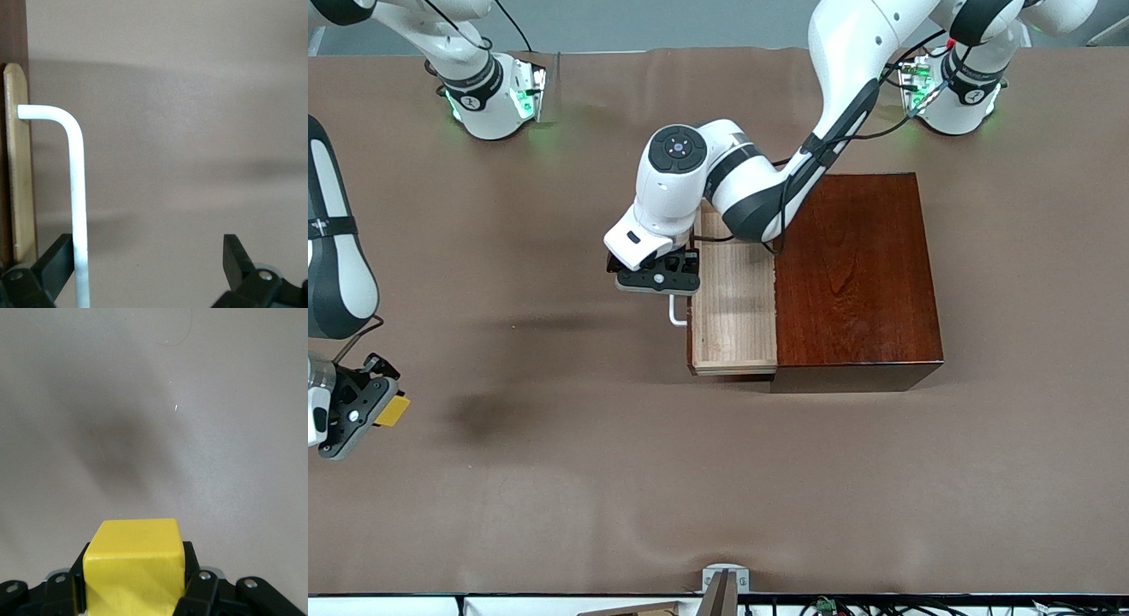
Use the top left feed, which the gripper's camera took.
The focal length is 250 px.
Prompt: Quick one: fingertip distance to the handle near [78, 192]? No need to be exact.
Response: about 3 inches

